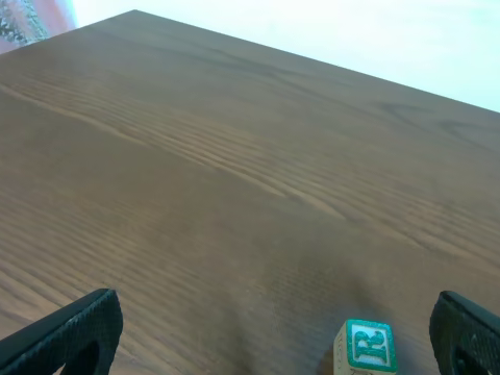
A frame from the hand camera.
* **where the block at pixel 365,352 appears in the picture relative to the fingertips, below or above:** below
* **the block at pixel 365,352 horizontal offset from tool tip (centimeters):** 5.5 to the right
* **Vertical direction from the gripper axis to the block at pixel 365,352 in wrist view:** down
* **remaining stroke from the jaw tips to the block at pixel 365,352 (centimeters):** 6.6
